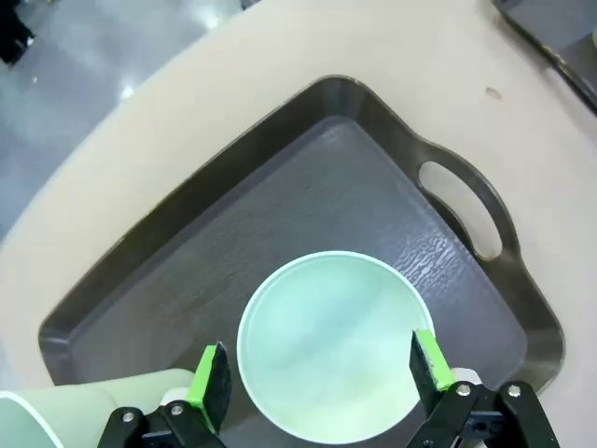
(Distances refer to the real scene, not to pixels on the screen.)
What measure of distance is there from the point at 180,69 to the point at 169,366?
0.283 metres

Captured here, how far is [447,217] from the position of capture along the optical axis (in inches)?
9.13

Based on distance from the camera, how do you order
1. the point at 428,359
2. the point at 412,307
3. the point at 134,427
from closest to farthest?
the point at 134,427
the point at 428,359
the point at 412,307

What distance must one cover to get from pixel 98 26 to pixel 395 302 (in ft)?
7.272

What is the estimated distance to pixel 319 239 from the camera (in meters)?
0.248

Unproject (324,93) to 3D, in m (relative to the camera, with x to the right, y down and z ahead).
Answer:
(0.020, -0.106, 0.249)

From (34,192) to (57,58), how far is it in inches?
35.92

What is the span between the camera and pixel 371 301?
20.7cm

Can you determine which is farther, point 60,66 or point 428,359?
point 60,66

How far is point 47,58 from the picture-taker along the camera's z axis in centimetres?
158.7

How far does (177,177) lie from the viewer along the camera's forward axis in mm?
284

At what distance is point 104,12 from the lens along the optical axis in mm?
1533

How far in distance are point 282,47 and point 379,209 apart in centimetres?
18.0

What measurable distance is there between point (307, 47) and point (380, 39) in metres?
0.068

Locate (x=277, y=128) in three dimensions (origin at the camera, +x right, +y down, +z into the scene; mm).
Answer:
(-16, -78, 254)

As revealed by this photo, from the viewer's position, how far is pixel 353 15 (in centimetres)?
28.3

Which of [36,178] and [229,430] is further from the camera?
[36,178]

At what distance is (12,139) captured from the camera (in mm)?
1552

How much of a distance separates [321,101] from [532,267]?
210 millimetres

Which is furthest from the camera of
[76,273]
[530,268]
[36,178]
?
[36,178]

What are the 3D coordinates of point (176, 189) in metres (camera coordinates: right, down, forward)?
(-0.094, -0.031, 0.250)

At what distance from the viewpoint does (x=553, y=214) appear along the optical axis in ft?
0.719

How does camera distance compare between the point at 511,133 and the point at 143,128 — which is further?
the point at 143,128
